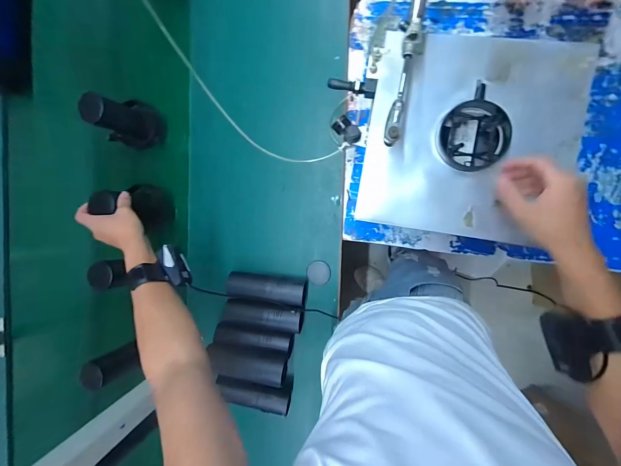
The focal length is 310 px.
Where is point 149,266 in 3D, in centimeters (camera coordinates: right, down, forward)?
(-25.8, 5.3, 48.9)

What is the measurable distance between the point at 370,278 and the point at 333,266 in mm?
707

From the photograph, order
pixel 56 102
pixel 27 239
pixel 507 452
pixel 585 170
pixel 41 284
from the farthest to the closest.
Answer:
1. pixel 41 284
2. pixel 27 239
3. pixel 56 102
4. pixel 585 170
5. pixel 507 452

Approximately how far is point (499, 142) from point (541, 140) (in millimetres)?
57

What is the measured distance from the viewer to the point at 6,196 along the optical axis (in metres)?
0.798

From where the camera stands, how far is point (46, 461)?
376 millimetres

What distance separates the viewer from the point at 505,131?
453 millimetres

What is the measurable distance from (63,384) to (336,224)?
4.891 ft

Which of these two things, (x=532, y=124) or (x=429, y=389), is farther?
(x=532, y=124)

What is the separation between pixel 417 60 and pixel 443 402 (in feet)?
1.528

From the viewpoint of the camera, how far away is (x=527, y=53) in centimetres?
44.8

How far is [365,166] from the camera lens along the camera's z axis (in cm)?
51.0

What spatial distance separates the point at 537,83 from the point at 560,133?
3.18 inches

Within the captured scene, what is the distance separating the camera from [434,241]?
628 mm

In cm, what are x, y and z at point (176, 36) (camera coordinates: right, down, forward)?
(-28.8, -42.4, 65.8)

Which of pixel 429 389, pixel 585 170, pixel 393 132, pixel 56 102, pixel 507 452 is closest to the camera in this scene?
pixel 507 452

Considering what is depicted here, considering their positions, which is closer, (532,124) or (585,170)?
(532,124)

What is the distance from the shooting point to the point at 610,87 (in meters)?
0.569

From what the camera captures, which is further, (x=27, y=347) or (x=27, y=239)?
(x=27, y=347)

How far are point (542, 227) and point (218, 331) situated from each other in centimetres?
58.1

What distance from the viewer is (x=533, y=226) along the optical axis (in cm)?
37.5

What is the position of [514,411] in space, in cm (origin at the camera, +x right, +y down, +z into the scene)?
(18.6, 16.2, 27.7)

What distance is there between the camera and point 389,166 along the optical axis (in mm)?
506
